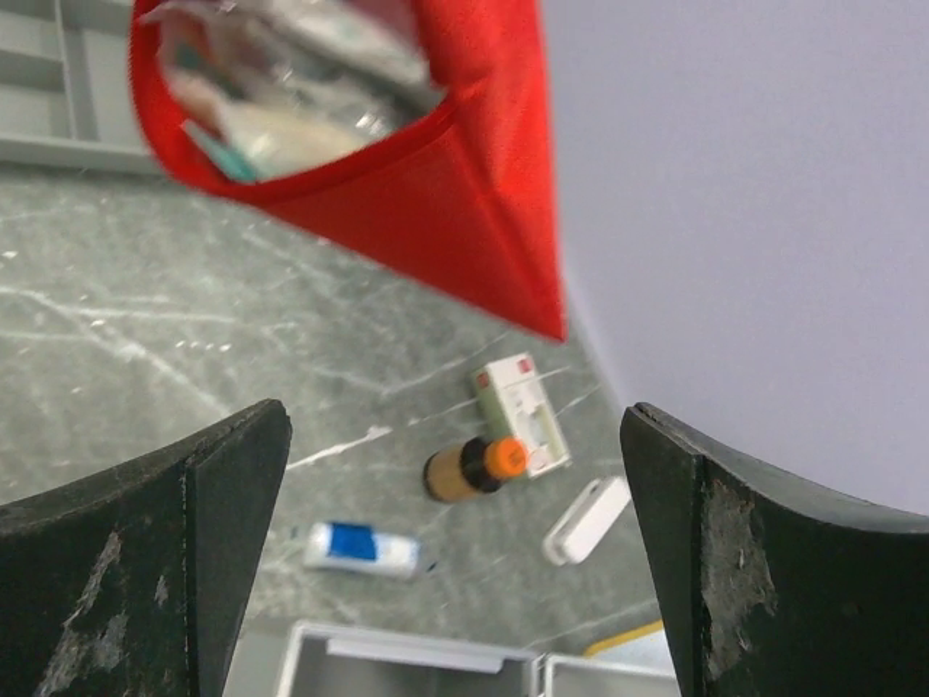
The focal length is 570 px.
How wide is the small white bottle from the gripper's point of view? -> 3.1 centimeters.
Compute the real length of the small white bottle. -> 8.7 centimeters.
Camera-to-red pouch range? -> 15.3 centimeters.
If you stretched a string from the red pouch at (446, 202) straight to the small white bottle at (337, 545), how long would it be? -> 31.4 centimeters.
